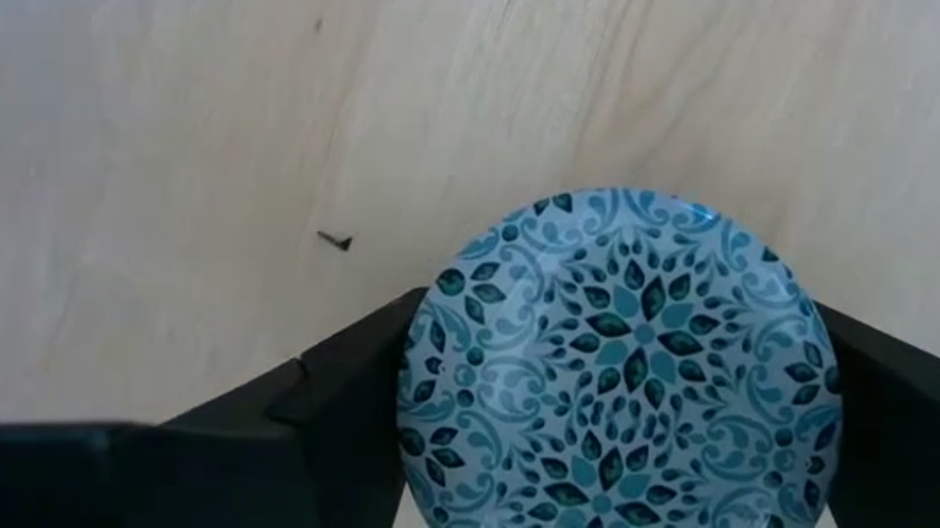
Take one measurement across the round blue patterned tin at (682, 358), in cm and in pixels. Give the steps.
Real size ≈ 5.9 cm
Endpoints: (405, 358), (834, 358)
Apparent size = 834 - 405 = 429 px
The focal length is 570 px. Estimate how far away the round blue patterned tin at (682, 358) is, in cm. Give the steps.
Distance from the camera = focal length * real size / apparent size = 570 * 5.9 / 429 = 7.8 cm
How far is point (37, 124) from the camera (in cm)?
12.7
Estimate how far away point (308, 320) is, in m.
0.124
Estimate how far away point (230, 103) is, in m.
0.124
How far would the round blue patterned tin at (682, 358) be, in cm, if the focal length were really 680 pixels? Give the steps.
Distance from the camera = focal length * real size / apparent size = 680 * 5.9 / 429 = 9.4 cm
